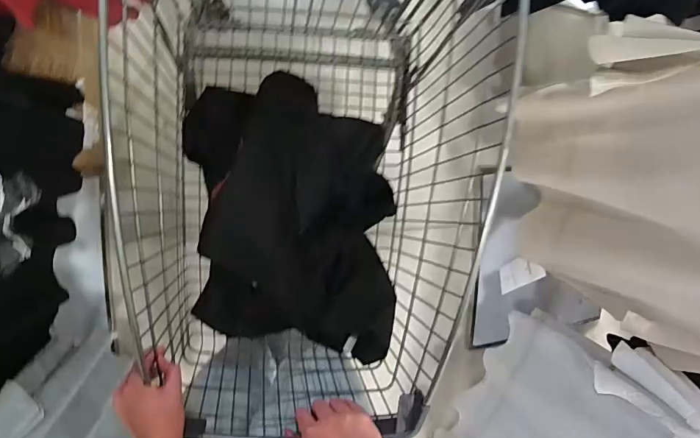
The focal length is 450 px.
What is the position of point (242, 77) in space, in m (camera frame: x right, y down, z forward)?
(-0.190, -0.253, 0.766)

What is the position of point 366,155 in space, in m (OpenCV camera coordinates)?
(0.028, -0.108, 0.768)

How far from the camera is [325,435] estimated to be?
541 mm

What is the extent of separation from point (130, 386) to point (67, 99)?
63.5 centimetres

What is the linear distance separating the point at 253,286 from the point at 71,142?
517mm

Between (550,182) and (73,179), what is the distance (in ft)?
3.341

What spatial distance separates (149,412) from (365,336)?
39.3 cm

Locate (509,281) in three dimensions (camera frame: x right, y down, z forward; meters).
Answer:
(0.399, 0.161, 1.074)

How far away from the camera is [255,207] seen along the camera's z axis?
69.9cm

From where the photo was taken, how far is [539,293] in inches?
60.45

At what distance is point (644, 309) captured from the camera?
676mm

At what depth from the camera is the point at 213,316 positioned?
747 millimetres

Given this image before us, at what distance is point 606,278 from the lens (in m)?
0.754

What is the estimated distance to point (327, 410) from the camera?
57.1cm

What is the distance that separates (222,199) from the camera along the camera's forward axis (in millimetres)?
697

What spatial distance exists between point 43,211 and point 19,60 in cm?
30.2

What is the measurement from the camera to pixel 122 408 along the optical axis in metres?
0.465
